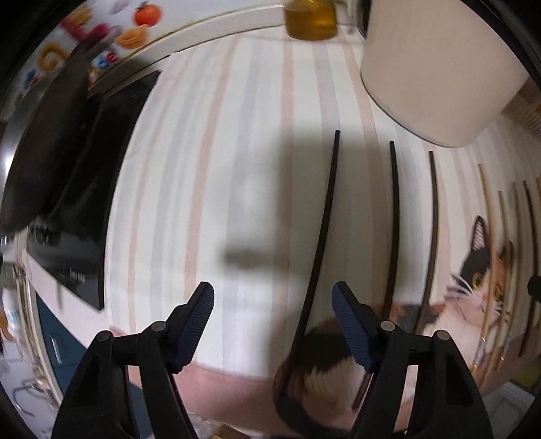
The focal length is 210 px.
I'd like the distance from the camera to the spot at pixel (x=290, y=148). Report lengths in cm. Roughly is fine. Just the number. 16
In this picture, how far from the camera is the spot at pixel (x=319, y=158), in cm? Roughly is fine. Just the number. 15
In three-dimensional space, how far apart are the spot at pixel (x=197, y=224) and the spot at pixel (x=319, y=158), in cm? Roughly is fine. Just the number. 11
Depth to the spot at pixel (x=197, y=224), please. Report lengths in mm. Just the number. 160
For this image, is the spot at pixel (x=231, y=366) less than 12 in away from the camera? yep
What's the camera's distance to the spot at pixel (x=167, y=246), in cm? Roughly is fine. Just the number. 16
